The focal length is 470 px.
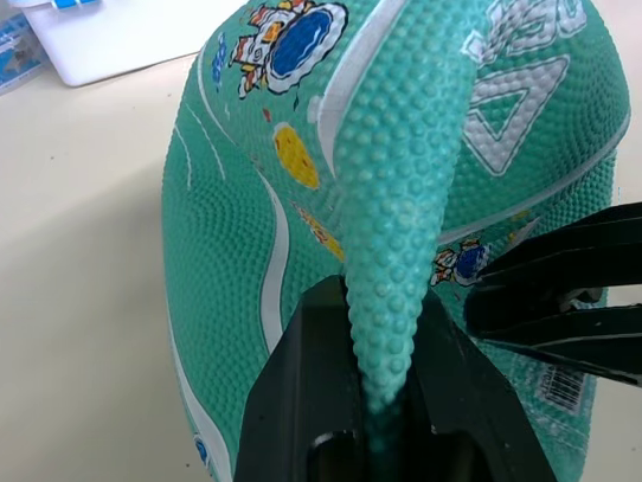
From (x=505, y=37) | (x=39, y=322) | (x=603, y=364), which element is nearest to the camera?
(x=505, y=37)

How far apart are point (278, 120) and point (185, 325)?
0.216 feet

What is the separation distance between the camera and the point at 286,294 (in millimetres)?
111

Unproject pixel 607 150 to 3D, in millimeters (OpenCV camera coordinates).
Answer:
(73, -23, 119)

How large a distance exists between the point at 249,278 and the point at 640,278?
3.92 inches

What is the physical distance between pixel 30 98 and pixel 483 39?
34.4 centimetres

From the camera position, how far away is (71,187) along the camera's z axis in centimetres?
26.7

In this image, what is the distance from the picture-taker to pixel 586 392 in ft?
0.432

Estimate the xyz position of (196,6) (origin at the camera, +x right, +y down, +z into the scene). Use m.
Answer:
(-0.087, -0.164, 0.323)

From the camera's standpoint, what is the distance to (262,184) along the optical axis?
117 millimetres

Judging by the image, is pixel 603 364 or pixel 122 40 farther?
pixel 122 40

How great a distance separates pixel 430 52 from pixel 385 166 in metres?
0.019

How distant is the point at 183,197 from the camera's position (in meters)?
0.138

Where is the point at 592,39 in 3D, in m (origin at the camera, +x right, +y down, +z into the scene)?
(0.060, -0.044, 0.102)

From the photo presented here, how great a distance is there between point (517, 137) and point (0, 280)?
0.240 metres

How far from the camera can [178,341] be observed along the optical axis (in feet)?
0.418

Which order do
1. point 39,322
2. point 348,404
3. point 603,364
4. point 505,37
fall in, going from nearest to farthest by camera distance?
1. point 348,404
2. point 505,37
3. point 603,364
4. point 39,322

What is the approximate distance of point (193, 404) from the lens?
0.121 m

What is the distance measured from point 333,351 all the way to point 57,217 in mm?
241

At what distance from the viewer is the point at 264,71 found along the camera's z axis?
9.5 centimetres

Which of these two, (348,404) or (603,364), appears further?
(603,364)

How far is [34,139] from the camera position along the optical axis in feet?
0.967

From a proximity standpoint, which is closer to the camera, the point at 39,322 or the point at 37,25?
the point at 39,322
